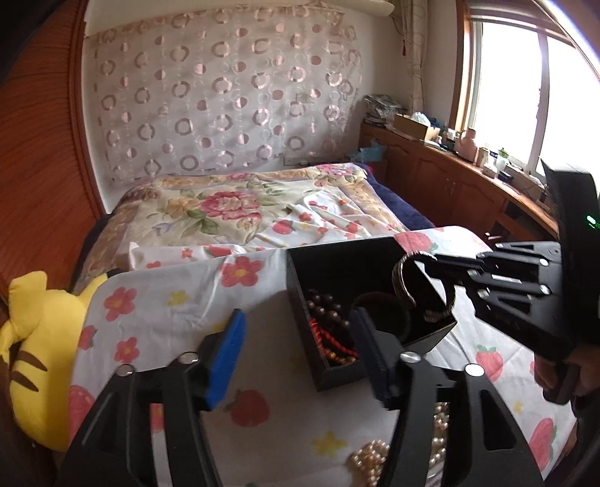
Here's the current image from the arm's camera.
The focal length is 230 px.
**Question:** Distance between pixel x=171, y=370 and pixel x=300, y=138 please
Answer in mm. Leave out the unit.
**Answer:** 2074

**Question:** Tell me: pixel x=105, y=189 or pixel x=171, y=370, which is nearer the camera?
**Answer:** pixel x=171, y=370

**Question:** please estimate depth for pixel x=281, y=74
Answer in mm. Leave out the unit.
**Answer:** 1433

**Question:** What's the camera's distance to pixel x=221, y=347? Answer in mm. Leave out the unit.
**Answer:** 82

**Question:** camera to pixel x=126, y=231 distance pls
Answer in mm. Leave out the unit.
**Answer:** 700

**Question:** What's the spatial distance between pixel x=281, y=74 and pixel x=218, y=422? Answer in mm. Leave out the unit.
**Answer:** 2047

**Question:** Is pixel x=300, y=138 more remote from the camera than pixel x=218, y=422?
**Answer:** yes

